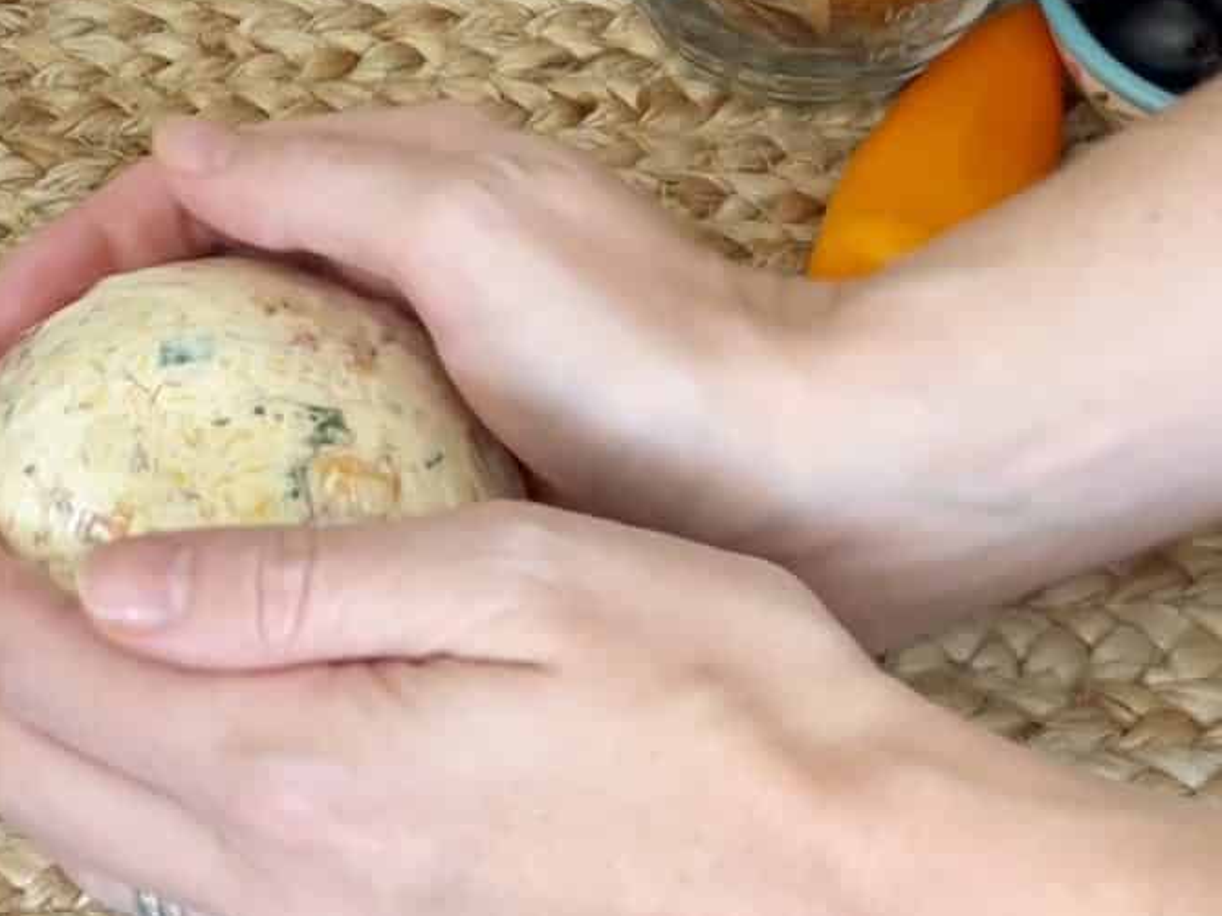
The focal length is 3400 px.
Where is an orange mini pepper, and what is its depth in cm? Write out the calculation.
Position in the image: (949, 147)
Edge pixels: (818, 277), (1052, 35)
Apparent span = sqrt((1052 - 818)^2 + (277 - 35)^2) = 337 px
Physical span ≈ 6.9 cm
Depth = focal length * physical span / apparent span = 3400 * 6.9 / 337 = 69.6 cm
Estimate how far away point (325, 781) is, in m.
0.536
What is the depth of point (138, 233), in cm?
63.9
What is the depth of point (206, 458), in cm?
57.9
